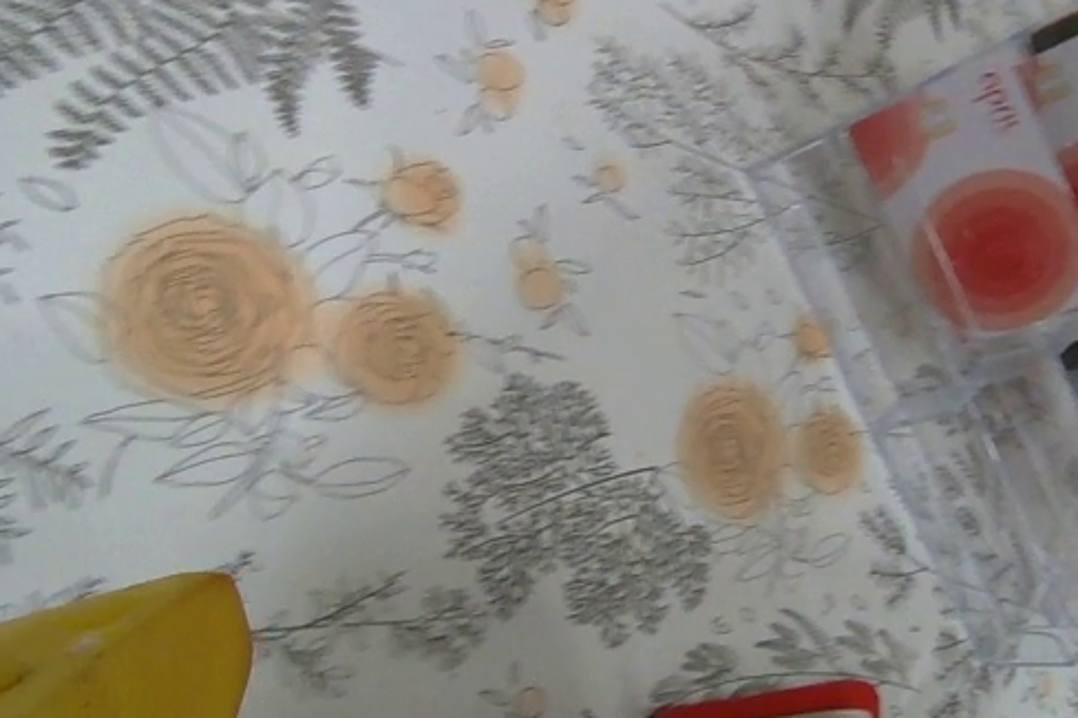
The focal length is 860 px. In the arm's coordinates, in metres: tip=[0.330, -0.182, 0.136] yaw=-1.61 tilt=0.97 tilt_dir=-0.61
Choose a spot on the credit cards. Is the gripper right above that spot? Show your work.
Credit cards: pixel (1003, 193)
Going straight down, the gripper lands at: (327, 595)
Error right in the picture ≈ 0.179 m
Error up in the picture ≈ 0.119 m
Picture right, in the arm's axes = (cos(yaw), sin(yaw)) = (cos(-1.61), sin(-1.61)) = (-0.039, -0.999)
Picture up, in the arm's axes = (-sin(yaw), cos(yaw)) = (0.999, -0.039)
Move = error right * picture right + error up * picture up = 0.179 * (-0.039, -0.999) + 0.119 * (0.999, -0.039) = (0.112, -0.183) m
Goal = tip + move = (0.330, -0.182) + (0.112, -0.183) = (0.442, -0.365) m
Distance to move = sqrt(0.112^2 + (-0.183)^2) = 0.215 m
Lined up (within 0.02 m)? 0.215 >= 0.02, so no
